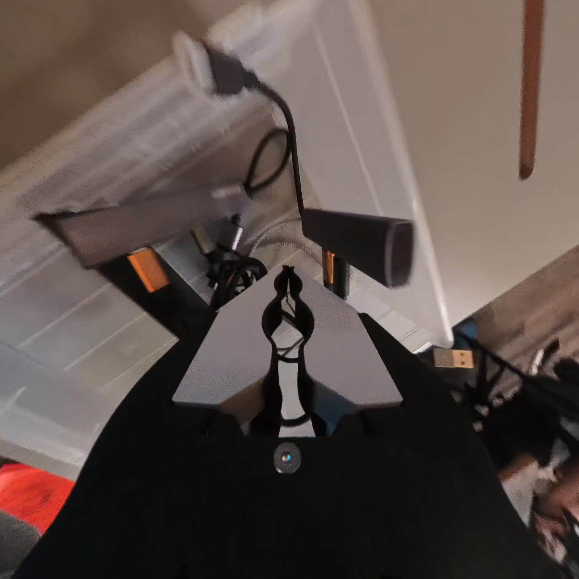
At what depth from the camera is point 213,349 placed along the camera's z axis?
0.08 m

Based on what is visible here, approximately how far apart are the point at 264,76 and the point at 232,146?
0.06 m

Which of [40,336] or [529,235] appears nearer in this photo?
[40,336]

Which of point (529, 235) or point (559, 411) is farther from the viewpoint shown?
point (559, 411)

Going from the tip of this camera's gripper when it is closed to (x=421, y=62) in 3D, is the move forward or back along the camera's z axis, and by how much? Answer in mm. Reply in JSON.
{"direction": "forward", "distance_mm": 37}

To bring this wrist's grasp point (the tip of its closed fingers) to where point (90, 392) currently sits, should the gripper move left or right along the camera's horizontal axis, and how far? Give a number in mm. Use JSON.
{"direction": "left", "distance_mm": 181}

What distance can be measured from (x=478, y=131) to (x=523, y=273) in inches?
8.99

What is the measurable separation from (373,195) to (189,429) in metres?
0.14

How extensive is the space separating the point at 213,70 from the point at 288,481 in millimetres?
100

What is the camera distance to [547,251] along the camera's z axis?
1.108 feet

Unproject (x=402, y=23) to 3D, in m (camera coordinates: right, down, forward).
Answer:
(0.082, -0.192, 0.176)

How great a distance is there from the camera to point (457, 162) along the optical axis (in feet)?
0.78

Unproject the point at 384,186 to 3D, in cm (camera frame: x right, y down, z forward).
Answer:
(5.0, -5.5, 12.9)

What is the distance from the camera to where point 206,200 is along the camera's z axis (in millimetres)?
145

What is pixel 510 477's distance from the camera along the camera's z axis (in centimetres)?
94.9

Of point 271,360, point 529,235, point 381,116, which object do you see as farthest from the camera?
point 529,235

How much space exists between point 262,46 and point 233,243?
0.383ft

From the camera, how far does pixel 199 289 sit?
0.687 feet

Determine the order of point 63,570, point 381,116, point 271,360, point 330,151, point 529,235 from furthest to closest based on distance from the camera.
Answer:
1. point 529,235
2. point 330,151
3. point 381,116
4. point 271,360
5. point 63,570

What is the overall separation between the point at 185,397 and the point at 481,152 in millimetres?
324

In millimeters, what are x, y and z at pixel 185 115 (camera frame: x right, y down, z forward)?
(-44, -74, 104)

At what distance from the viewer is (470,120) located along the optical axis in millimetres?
222

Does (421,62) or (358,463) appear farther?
(421,62)

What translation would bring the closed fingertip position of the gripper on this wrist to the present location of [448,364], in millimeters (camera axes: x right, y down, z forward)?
(131, 75, 48)

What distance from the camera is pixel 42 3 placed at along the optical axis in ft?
0.41

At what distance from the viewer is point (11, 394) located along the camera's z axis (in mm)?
168

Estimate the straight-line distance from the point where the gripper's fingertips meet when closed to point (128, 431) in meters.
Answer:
0.11
